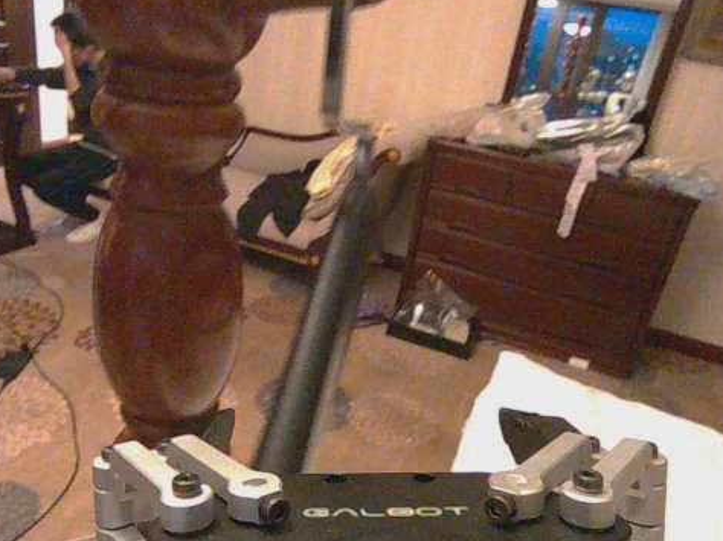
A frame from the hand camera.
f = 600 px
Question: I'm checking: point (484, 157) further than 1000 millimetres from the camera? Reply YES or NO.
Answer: YES.

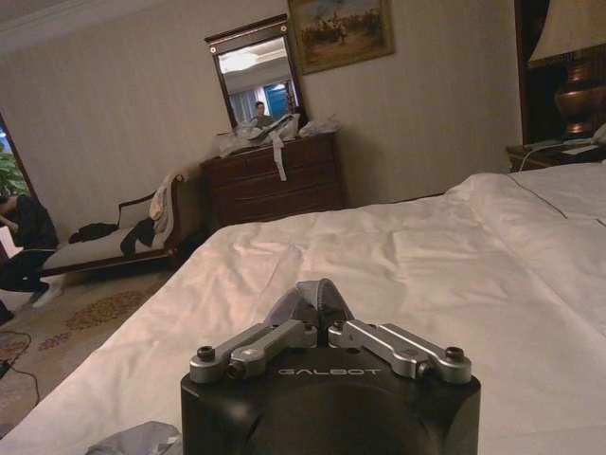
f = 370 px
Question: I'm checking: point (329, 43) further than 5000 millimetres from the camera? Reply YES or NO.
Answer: NO.

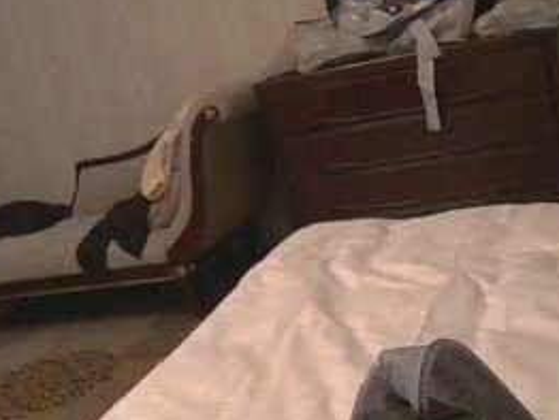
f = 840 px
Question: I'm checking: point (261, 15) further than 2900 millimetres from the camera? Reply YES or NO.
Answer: YES.

